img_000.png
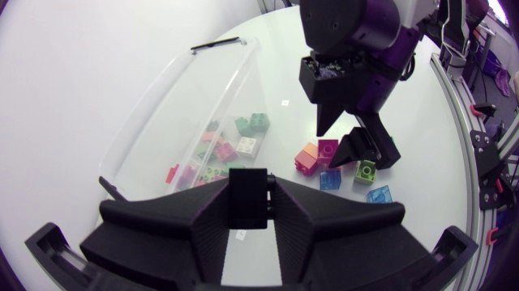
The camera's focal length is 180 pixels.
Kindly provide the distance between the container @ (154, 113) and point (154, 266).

30.8 centimetres.

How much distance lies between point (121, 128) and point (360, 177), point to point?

37.7 centimetres.

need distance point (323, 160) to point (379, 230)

21.6 centimetres.

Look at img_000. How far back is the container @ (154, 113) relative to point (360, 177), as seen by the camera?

6.1 centimetres.

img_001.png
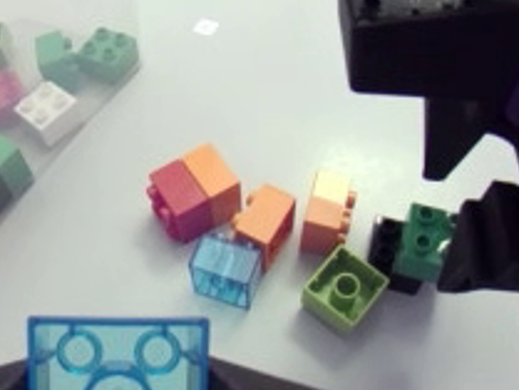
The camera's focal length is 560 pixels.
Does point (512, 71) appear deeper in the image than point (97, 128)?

No.

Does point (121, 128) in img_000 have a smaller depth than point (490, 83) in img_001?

No.

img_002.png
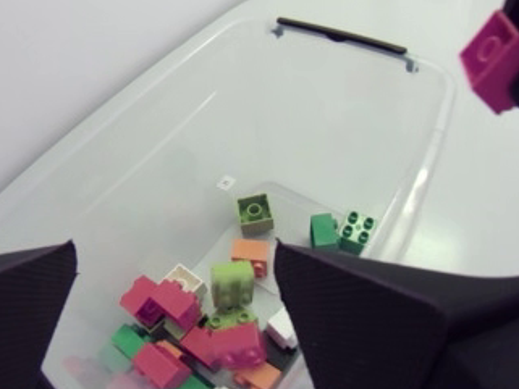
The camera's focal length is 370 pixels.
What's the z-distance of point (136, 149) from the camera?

23.9 centimetres.

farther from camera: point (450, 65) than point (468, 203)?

Yes.

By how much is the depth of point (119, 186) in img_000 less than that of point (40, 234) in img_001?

12.2 centimetres.

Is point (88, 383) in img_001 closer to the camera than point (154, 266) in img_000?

No.

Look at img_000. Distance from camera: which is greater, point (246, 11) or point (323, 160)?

Point (246, 11).

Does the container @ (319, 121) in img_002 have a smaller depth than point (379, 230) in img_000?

No.

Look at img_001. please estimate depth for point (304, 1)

42.2 centimetres.

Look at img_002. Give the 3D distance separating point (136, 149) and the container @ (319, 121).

15.8 centimetres.

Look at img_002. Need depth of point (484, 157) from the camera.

39.2 centimetres.

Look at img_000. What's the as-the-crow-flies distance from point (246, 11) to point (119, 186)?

125.9 centimetres.

